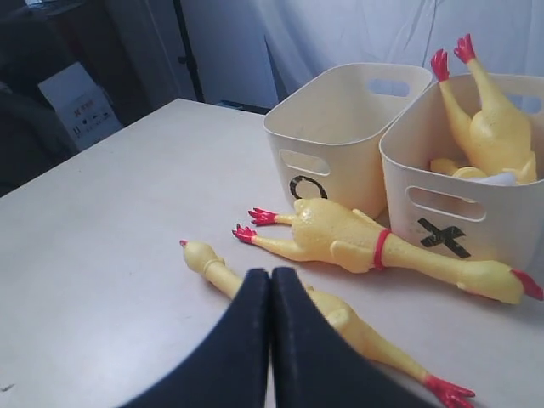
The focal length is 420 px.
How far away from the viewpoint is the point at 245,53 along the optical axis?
4.391 ft

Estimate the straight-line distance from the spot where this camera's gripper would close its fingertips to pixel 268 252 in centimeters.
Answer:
46.1

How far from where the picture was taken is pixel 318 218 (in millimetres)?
505

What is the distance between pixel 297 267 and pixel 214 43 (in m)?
1.081

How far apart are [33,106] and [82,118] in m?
0.219

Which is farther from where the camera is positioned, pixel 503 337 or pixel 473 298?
pixel 473 298

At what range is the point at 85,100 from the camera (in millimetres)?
1708

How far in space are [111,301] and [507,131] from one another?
54.7 centimetres

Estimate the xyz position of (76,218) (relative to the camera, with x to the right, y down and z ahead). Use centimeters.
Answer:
(-34.6, 5.8, 75.0)

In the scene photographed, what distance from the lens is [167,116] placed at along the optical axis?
3.461ft

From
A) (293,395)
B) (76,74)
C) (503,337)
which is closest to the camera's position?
(293,395)

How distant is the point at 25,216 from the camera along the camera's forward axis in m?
0.792

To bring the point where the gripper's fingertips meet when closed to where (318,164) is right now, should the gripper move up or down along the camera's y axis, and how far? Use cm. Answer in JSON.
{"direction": "up", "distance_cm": 6.0}

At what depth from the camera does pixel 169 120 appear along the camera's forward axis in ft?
3.381

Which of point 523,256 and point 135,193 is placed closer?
point 523,256

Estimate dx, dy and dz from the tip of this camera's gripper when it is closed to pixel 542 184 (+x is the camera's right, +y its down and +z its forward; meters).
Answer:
(0.243, -0.034, 0.257)

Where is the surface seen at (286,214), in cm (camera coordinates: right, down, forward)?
(2.4, 4.2, 61.9)

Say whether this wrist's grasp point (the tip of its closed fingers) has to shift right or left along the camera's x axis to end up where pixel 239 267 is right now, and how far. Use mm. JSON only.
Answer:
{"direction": "left", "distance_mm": 42}

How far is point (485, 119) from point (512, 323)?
0.798 feet

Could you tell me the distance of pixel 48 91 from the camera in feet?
5.224

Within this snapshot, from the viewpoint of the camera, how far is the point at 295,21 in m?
1.017

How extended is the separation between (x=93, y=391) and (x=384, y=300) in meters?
0.335

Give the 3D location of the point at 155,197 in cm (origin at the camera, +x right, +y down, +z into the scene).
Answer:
(-20.8, 2.1, 75.4)

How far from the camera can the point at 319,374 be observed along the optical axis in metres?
0.067

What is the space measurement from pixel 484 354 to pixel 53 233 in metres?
0.666

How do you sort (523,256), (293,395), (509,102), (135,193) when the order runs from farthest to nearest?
(135,193)
(509,102)
(523,256)
(293,395)
